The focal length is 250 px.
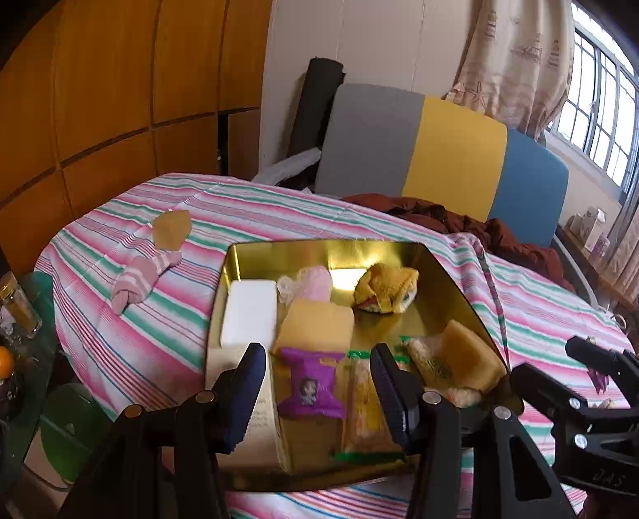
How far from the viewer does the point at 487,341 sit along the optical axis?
0.21 m

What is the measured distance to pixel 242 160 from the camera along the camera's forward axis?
128.9cm

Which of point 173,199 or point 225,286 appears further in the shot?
point 173,199

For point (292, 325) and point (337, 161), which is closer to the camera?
point (292, 325)

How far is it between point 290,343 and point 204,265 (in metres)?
0.20

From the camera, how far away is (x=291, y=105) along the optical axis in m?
1.23

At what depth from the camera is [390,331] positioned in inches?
11.05

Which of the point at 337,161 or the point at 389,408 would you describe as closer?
the point at 389,408

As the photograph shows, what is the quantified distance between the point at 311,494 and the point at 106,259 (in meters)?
0.46

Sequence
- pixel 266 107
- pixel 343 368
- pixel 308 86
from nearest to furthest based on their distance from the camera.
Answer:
pixel 343 368, pixel 308 86, pixel 266 107

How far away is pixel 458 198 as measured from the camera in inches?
34.77

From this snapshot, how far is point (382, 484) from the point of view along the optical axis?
0.14 m

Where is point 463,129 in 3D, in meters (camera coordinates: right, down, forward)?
(0.571, -0.533, 0.793)

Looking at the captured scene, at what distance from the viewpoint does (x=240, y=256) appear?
314 mm

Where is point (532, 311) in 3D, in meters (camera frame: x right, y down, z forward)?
(0.398, 0.086, 0.340)

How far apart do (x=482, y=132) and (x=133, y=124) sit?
1.27 m

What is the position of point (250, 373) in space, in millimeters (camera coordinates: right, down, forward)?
(-28, 45, 91)

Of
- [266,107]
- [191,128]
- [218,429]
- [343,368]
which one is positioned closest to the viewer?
[218,429]

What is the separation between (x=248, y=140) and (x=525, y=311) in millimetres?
1429

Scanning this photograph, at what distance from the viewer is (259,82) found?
115.0cm

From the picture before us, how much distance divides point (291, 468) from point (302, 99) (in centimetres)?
131.3

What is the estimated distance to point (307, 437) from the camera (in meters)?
0.17

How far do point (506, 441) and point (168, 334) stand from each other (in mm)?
300
